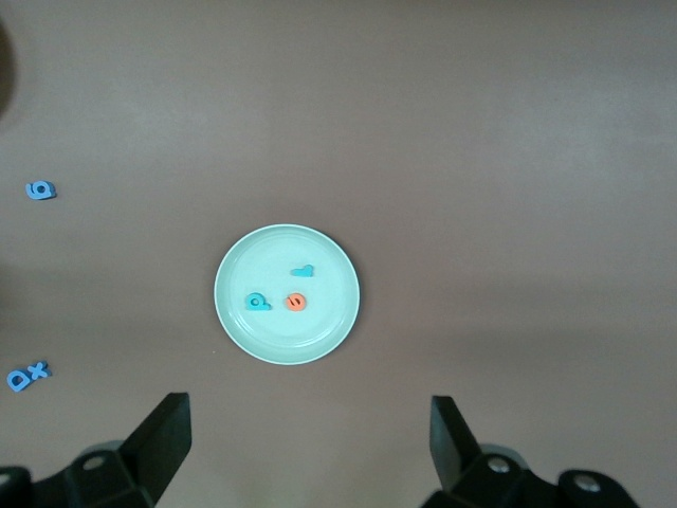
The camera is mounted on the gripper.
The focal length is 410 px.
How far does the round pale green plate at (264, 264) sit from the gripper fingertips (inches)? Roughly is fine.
Approx. 17 inches.
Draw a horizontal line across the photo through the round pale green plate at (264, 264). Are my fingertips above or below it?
Below.
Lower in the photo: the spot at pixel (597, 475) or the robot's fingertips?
The spot at pixel (597, 475).
